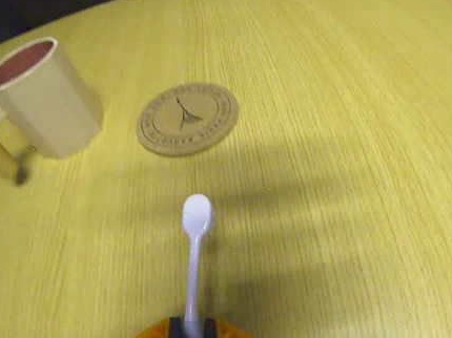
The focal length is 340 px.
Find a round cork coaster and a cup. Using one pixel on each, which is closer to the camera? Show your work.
Round cork coaster: pixel (189, 115), depth ≈ 28.4 cm
Cup: pixel (35, 87), depth ≈ 24.0 cm
Compare the depths: 24.0 < 28.4
Closer: cup
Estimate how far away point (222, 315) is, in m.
0.176
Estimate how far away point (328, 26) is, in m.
0.319
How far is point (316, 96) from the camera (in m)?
0.258
